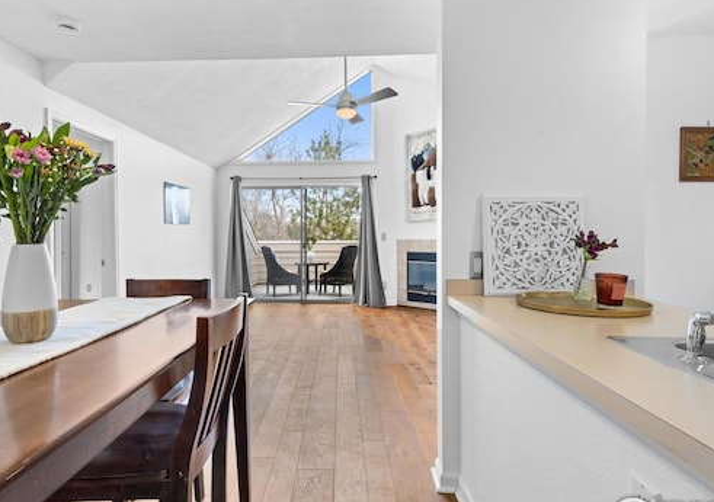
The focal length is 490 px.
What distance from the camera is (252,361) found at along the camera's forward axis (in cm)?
422

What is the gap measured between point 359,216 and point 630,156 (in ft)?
19.2

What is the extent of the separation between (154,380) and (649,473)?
96cm

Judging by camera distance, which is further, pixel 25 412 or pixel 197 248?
pixel 197 248

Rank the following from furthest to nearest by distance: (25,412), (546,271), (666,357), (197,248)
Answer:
1. (197,248)
2. (546,271)
3. (666,357)
4. (25,412)

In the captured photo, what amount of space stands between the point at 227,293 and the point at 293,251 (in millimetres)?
1266

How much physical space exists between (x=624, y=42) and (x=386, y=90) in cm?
331

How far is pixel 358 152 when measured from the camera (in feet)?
26.3

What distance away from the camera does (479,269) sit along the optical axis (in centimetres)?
215

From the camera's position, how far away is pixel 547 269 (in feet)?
6.93

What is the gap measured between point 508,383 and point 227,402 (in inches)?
33.3

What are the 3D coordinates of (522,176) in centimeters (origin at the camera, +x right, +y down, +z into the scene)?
(70, -31, 215)

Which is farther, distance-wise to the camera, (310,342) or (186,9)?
(310,342)

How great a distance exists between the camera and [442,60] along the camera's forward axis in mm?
2163

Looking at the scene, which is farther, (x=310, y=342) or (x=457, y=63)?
(x=310, y=342)

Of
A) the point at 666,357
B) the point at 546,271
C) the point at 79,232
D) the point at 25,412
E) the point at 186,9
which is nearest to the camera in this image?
the point at 25,412

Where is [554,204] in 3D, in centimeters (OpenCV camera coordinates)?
(82, -19, 214)

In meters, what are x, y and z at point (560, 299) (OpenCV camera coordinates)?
(0.74, 0.18, 1.85)

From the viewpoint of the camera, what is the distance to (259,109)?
6.45 meters

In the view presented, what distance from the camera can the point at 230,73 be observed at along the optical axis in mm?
5077

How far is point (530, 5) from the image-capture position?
215 cm

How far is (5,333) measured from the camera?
1.31 meters

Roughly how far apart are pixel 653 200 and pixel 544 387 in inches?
91.4
